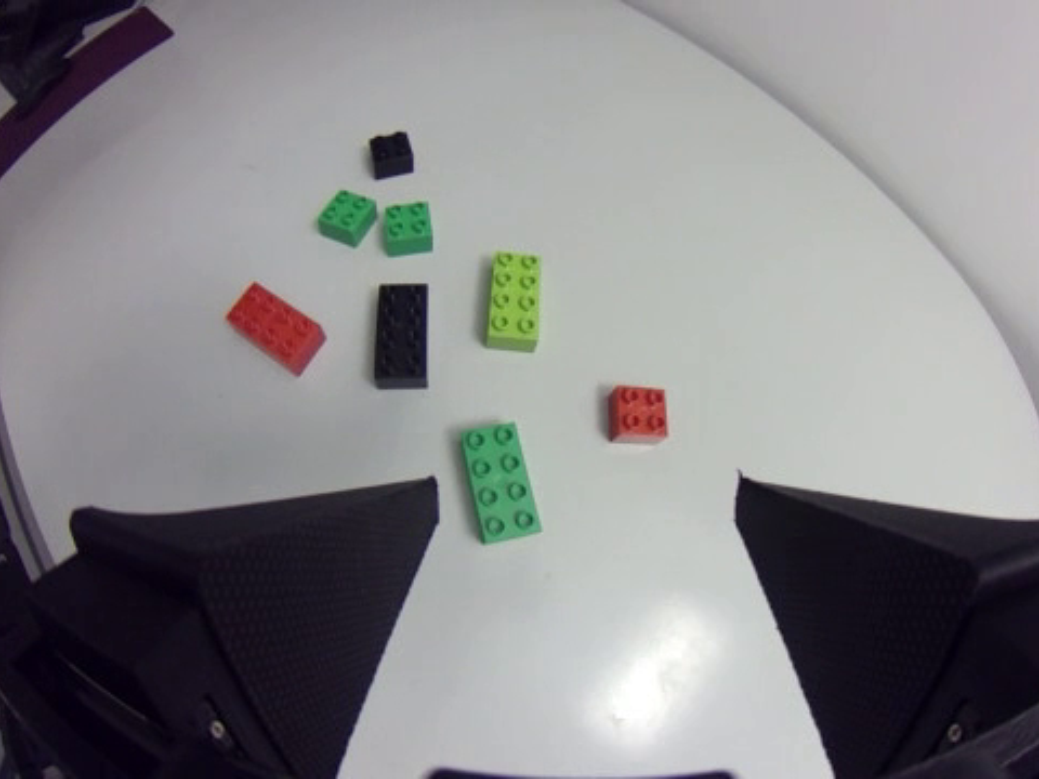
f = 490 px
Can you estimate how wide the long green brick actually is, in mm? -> 33 mm.
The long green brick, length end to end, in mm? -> 64 mm.
